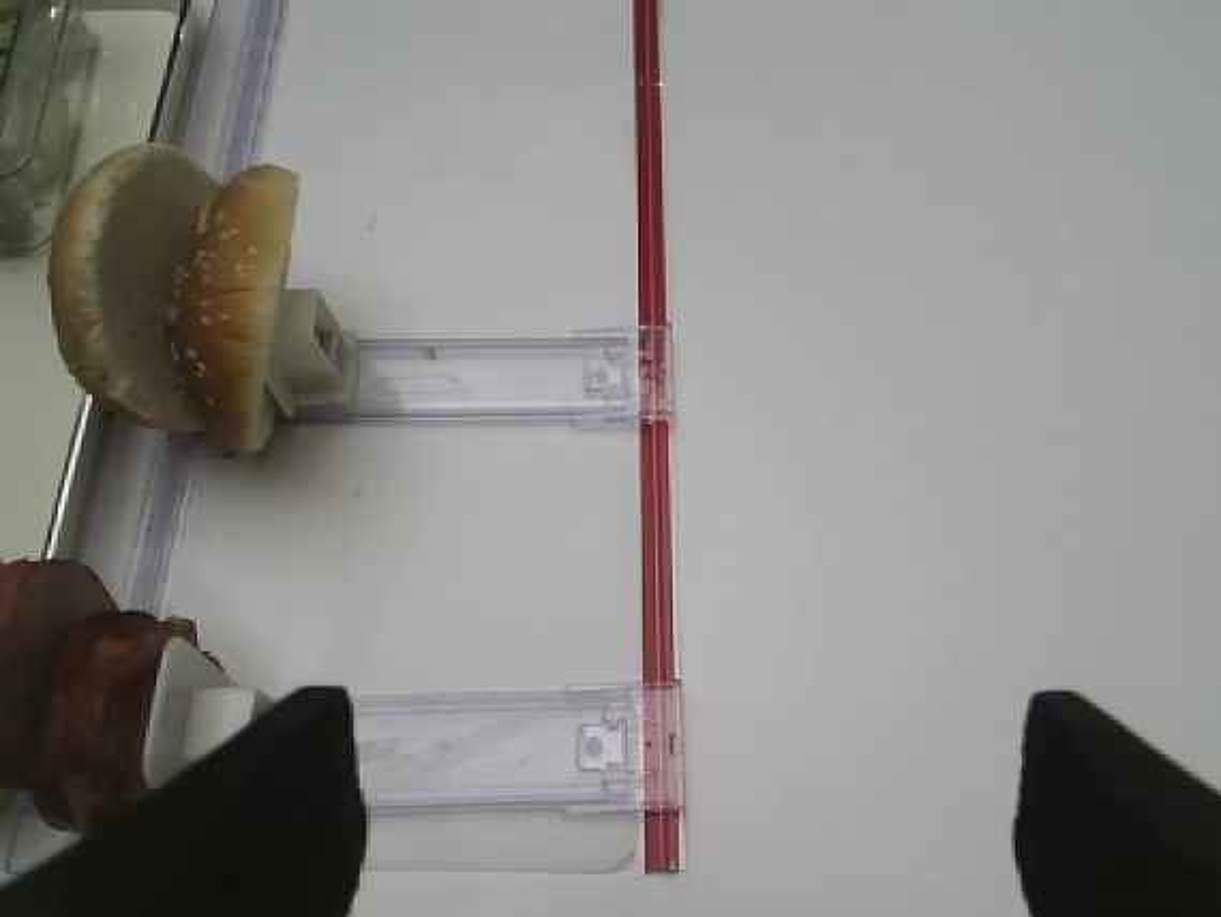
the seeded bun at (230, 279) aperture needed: 32 mm
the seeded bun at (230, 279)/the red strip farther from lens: the red strip
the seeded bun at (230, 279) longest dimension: 80 mm
